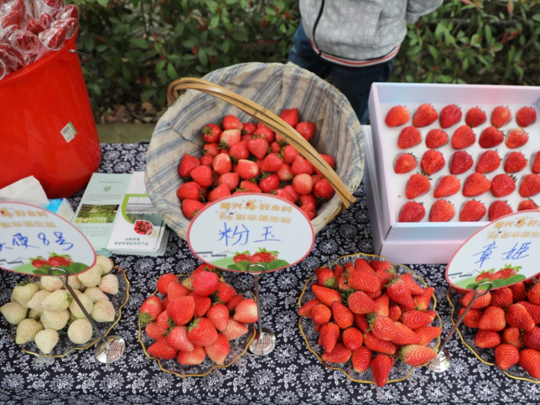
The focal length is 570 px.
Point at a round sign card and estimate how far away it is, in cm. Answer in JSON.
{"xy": [251, 232], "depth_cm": 82.8}
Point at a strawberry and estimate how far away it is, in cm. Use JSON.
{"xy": [416, 355], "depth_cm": 91.5}
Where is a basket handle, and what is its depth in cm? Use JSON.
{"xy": [268, 122], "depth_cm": 93.6}
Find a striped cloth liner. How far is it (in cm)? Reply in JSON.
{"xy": [269, 96], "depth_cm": 124.1}
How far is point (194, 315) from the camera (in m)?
0.928
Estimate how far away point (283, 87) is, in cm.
122.0
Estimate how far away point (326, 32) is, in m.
1.292
